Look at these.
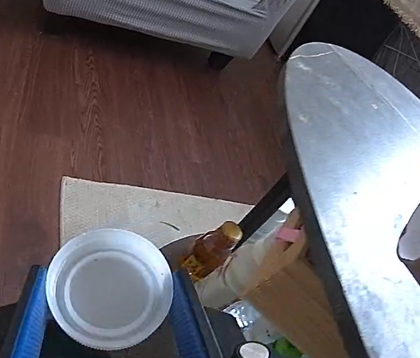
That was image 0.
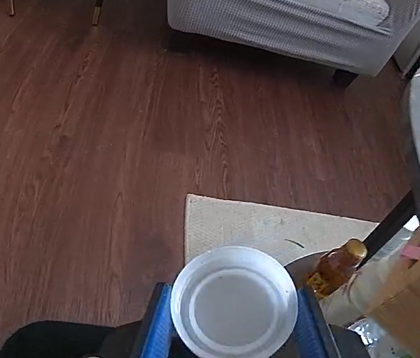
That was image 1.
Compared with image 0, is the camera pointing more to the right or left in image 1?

left

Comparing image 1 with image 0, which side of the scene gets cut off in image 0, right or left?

left

